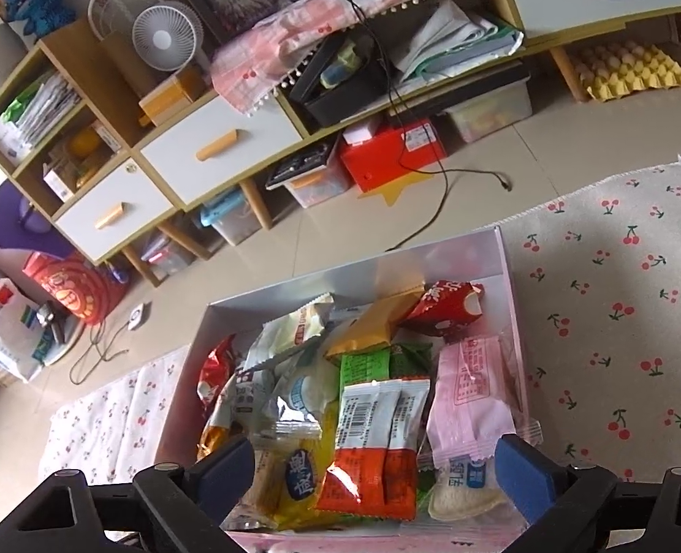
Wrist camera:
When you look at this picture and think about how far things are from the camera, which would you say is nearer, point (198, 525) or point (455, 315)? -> point (198, 525)
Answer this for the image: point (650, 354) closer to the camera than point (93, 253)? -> yes
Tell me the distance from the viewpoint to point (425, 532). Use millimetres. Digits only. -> 175
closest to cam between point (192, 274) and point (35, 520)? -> point (35, 520)
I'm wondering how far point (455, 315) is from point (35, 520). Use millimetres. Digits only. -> 237
